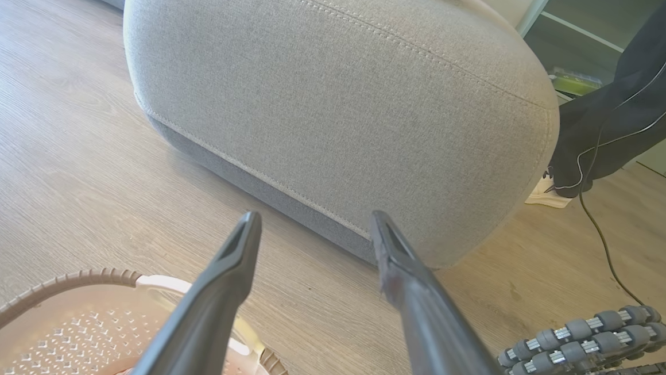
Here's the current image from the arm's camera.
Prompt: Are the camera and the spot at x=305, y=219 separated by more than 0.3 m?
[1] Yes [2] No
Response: 1

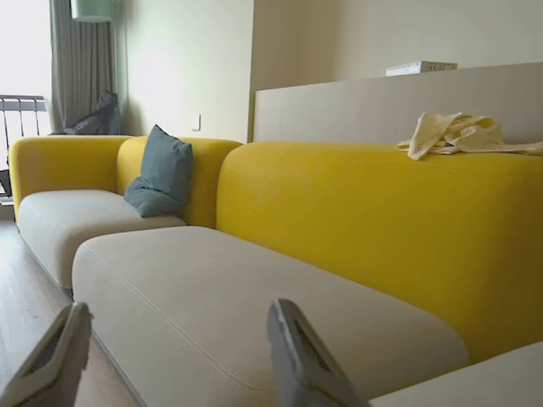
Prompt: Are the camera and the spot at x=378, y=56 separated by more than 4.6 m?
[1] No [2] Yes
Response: 1

